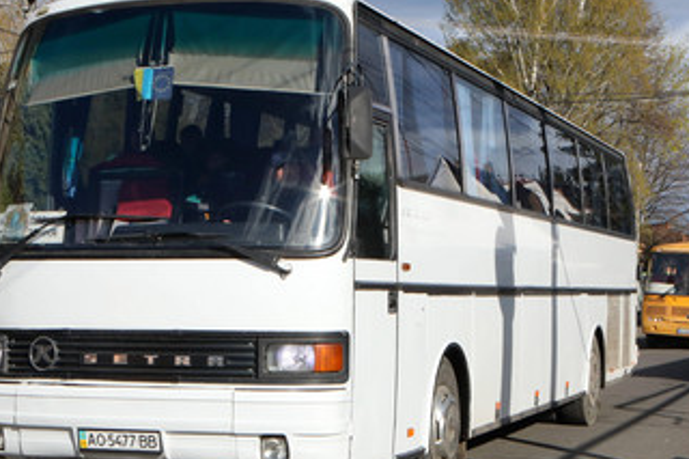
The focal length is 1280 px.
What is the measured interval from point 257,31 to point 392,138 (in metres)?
1.21

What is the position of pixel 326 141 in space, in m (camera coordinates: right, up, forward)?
(-0.11, 0.52, 7.63)

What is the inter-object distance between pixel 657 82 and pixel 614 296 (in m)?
28.1

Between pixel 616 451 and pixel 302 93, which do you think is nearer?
pixel 302 93

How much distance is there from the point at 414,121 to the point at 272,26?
1634 millimetres

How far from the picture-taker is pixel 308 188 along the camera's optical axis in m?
7.54

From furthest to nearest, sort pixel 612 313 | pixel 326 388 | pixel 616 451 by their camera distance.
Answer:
pixel 612 313, pixel 616 451, pixel 326 388

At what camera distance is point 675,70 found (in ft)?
143

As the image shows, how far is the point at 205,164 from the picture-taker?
7.66 metres

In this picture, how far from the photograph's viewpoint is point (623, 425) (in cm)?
1526

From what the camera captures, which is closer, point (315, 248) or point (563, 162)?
point (315, 248)

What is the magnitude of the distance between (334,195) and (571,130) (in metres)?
8.13

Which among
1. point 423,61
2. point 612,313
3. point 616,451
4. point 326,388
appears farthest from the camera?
point 612,313

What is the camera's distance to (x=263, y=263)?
7339 millimetres

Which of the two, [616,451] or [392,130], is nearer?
[392,130]

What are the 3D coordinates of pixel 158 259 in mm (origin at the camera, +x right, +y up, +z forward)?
(-1099, -178, 7531)

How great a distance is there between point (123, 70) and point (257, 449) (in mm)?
2549

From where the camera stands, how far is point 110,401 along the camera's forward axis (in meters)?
7.55

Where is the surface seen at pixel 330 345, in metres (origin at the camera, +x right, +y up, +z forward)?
(-0.08, -0.67, 7.40)

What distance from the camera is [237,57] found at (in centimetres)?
791

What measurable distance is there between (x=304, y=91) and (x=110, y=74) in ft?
4.25

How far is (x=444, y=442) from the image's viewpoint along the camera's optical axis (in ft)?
31.1

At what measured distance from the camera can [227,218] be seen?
7541mm
